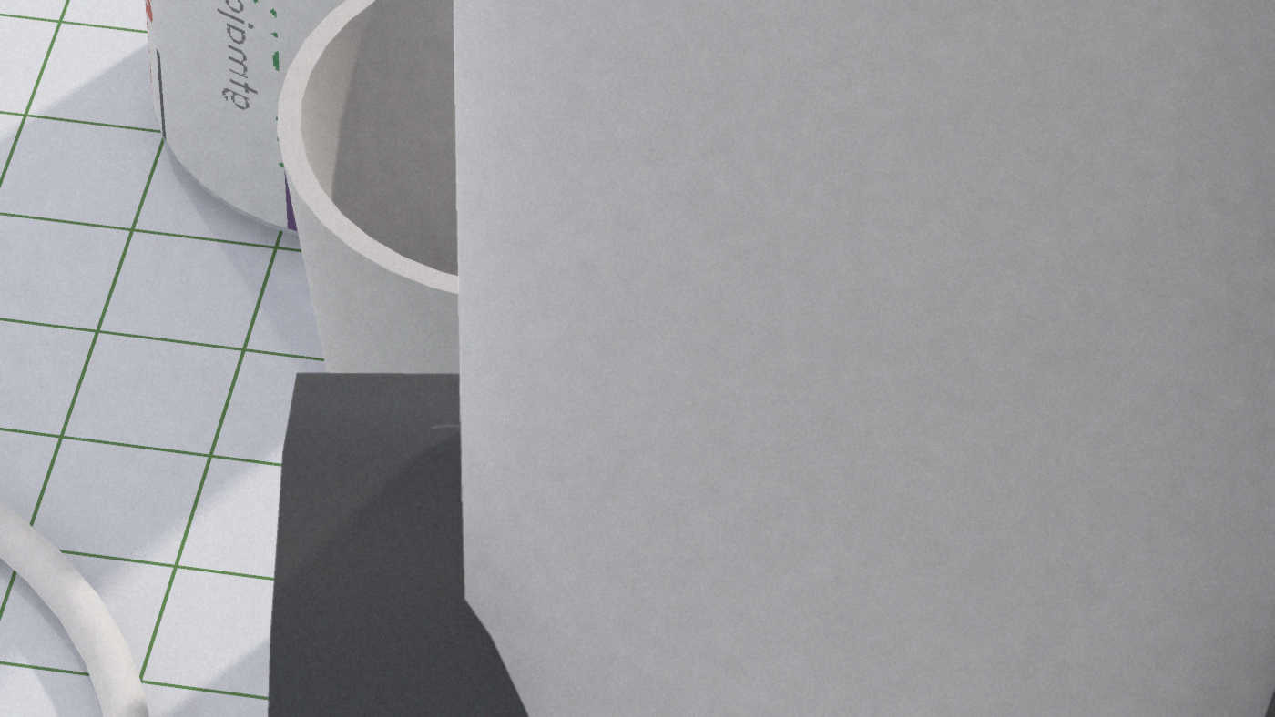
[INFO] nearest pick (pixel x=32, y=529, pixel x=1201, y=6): Pixel x=1201, y=6.
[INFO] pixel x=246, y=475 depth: 30.6 in.
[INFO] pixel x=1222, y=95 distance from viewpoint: 17.8 in.
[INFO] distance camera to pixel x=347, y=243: 26.6 in.
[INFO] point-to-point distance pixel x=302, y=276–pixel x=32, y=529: 2.7 in.
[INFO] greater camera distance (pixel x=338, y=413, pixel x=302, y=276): Pixel x=302, y=276.
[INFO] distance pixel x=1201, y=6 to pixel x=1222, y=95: 0.5 in.
